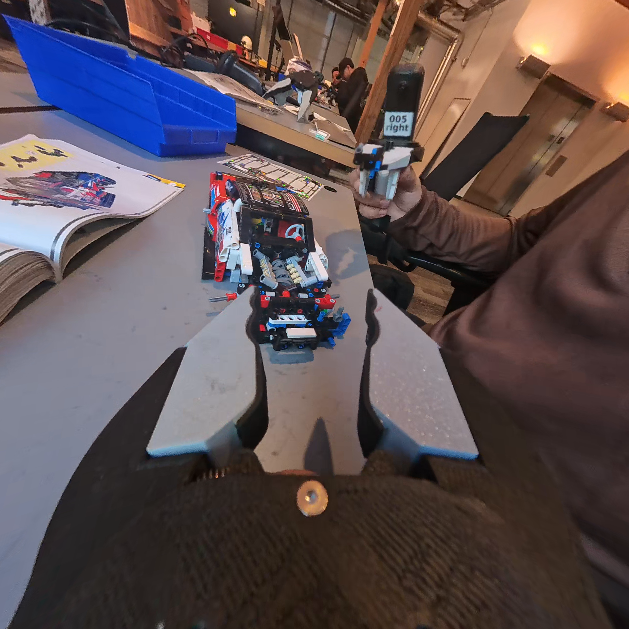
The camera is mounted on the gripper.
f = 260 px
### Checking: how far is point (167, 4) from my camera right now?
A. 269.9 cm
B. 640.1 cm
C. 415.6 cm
A.

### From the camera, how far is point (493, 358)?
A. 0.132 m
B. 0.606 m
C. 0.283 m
C.

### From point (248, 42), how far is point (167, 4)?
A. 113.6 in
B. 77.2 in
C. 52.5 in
A.

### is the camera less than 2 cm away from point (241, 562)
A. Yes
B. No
B.

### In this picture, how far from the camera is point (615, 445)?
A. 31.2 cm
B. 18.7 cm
B.

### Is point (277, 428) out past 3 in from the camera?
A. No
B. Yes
B.

